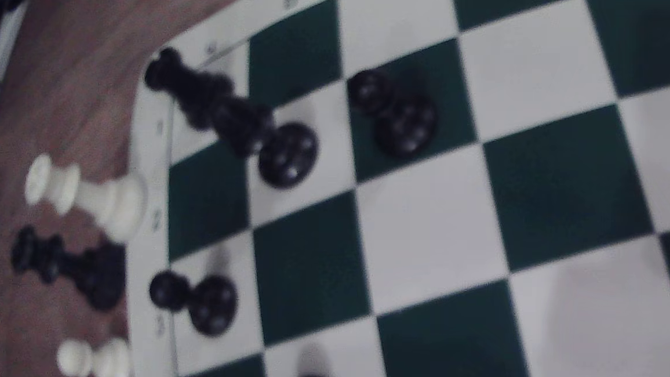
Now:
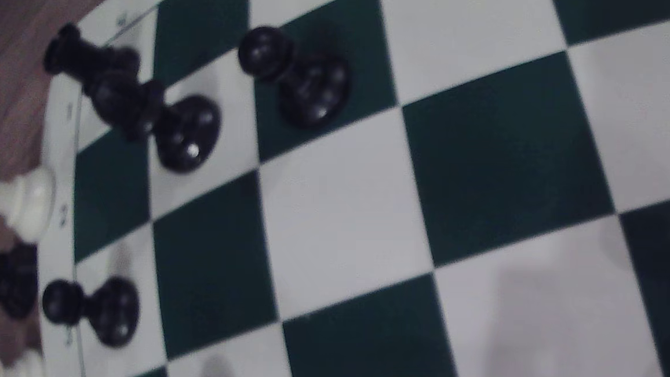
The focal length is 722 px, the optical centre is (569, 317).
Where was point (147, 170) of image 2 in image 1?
[246, 184]
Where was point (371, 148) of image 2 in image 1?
[455, 177]
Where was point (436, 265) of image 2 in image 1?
[511, 272]
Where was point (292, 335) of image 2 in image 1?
[385, 327]
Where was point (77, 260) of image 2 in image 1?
[172, 259]
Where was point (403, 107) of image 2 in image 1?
[483, 144]
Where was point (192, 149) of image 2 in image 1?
[292, 168]
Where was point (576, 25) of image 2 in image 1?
[626, 82]
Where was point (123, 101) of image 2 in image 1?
[235, 121]
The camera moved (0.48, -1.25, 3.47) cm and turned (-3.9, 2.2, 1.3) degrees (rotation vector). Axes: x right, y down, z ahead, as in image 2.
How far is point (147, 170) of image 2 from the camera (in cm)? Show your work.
Same point in image 1: (246, 184)
Lens distortion: too large to triangulate
Estimated depth ≈ 15.7 cm
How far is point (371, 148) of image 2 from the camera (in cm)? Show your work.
Same point in image 1: (455, 177)
Lens distortion: too large to triangulate
Estimated depth ≈ 14.5 cm
